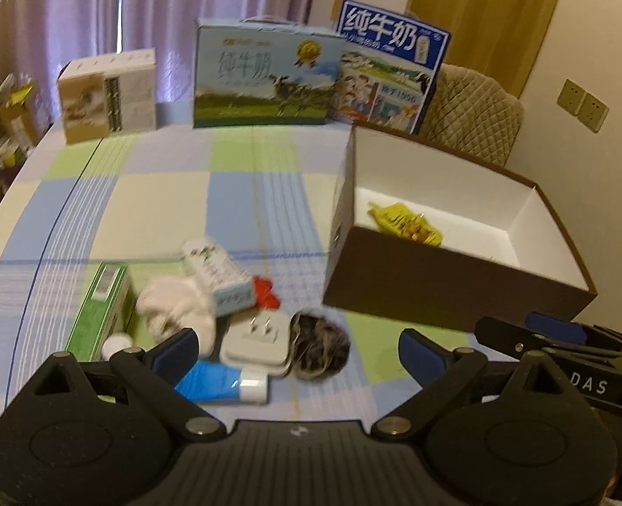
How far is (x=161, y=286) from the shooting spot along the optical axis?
0.929 ft

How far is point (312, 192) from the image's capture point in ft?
1.608

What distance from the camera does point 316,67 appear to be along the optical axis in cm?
54.7

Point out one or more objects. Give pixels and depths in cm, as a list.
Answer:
- checked tablecloth (141, 202): 40.1 cm

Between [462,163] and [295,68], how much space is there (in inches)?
13.36

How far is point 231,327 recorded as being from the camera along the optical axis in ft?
0.922

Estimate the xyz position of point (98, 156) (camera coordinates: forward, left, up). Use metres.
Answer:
(0.447, 0.355, 0.162)

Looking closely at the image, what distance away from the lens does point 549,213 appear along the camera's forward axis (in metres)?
0.416

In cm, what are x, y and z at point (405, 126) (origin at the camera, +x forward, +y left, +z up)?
(65.3, -20.7, 27.5)

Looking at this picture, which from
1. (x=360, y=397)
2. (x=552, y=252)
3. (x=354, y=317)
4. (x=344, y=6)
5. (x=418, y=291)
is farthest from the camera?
(x=344, y=6)

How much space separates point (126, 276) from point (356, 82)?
58.6 cm

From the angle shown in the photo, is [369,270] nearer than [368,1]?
Yes

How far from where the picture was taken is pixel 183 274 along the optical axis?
341 mm

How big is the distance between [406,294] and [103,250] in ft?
1.144

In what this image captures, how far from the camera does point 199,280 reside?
0.275 metres

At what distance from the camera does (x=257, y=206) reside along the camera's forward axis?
443 mm

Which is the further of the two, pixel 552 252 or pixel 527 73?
pixel 527 73

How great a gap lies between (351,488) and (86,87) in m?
0.608
